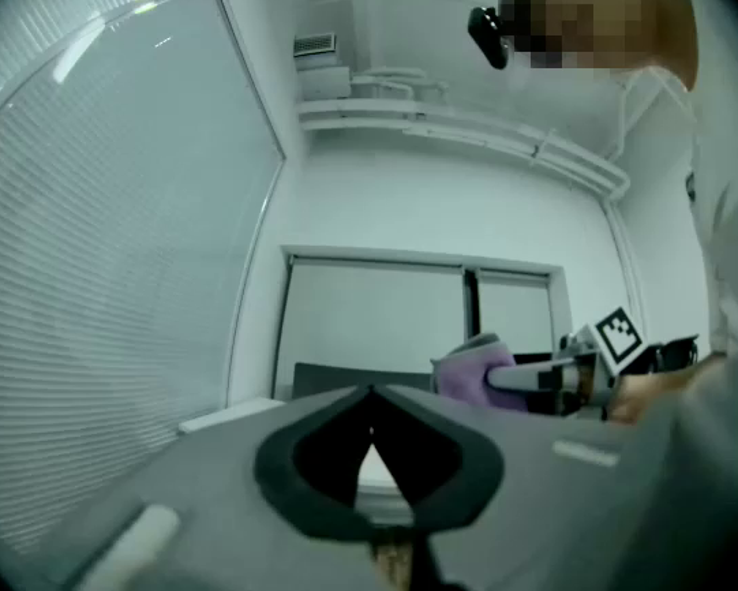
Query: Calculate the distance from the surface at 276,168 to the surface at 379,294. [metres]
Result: 1.27 meters
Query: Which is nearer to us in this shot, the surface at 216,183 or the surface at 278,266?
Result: the surface at 216,183
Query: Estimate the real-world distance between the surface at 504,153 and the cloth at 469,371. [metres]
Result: 2.69 meters
